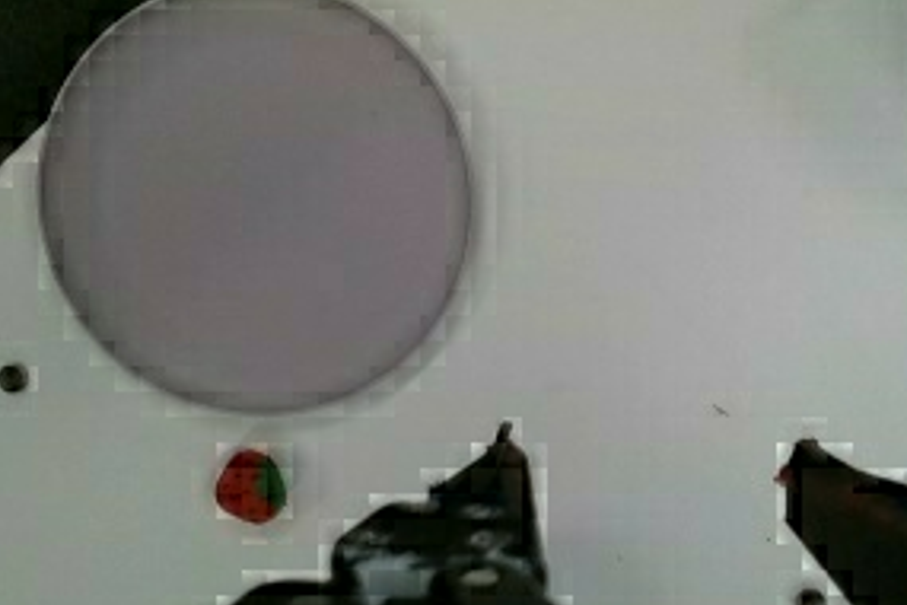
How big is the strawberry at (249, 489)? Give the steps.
Actual size ≈ 3.9 cm
Opposite edges: (249, 450), (249, 520)
Apparent size = 520 - 450 = 70 px
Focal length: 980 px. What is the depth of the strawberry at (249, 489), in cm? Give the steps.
Depth = focal length × actual size / apparent size = 980 × 3.9 / 70 = 54.6 cm
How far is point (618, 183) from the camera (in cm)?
54.6
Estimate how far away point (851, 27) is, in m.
0.551
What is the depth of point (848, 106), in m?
0.551
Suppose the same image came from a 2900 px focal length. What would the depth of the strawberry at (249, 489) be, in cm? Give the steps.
Depth = focal length × actual size / apparent size = 2900 × 3.9 / 70 = 161.6 cm
